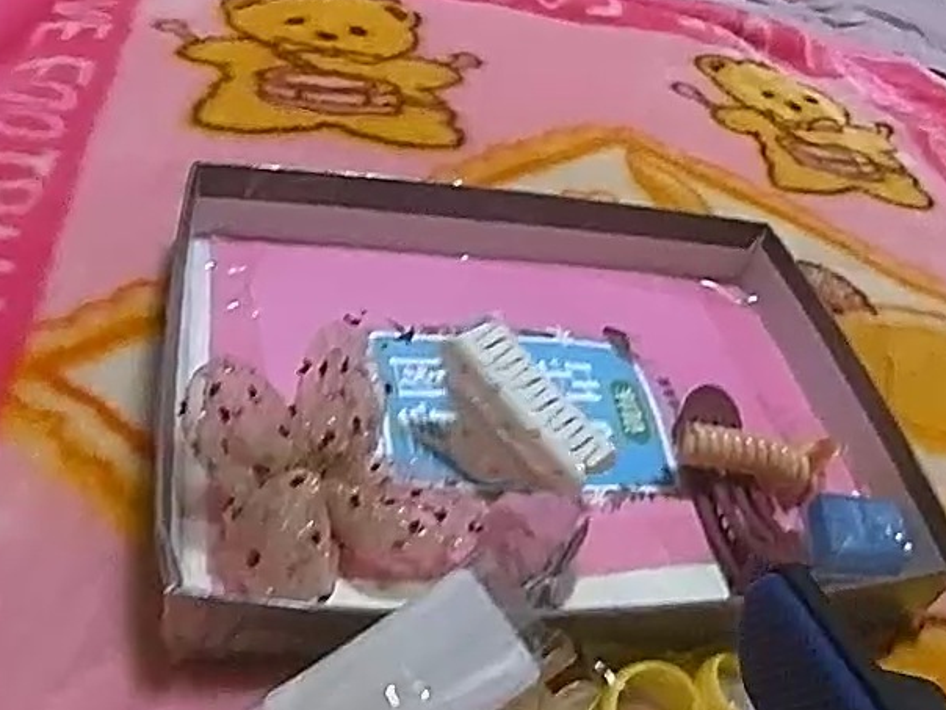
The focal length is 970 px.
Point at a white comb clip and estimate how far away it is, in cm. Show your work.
Location: (503, 395)
Endpoints: (449, 337), (585, 480)
Span in the image = √((585 − 449)² + (480 − 337)²) = 197 px
Physical span ≈ 7.3 cm
Distance = focal length × physical span ÷ span in the image = 970 × 7.3 ÷ 197 = 35.9 cm
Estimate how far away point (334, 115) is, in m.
0.554
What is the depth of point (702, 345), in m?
0.449
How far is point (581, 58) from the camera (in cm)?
68.6
